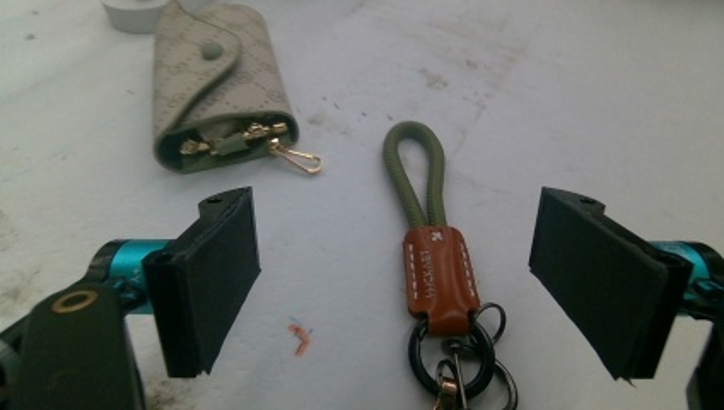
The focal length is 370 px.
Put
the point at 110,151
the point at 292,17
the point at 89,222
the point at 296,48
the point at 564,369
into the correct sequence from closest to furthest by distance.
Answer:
the point at 564,369
the point at 89,222
the point at 110,151
the point at 296,48
the point at 292,17

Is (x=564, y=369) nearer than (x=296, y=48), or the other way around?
(x=564, y=369)

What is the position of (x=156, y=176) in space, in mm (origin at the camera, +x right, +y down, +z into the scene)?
(-94, -13, 168)

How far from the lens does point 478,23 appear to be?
0.26m

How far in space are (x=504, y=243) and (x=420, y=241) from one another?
3.7 cm

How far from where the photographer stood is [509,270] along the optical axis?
144mm

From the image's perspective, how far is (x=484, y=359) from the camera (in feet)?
0.39

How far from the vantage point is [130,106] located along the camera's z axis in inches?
7.76

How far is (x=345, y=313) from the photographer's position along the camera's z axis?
0.13 m

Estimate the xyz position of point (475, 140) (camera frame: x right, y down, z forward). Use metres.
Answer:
(0.057, -0.032, 0.187)

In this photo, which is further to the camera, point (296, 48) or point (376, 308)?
point (296, 48)

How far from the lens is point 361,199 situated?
16.3 cm

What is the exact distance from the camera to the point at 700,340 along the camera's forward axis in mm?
128

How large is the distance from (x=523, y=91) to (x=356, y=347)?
6.79 inches

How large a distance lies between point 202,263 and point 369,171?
4.30 inches

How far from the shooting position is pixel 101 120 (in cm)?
19.0

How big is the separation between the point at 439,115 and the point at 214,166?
0.384ft
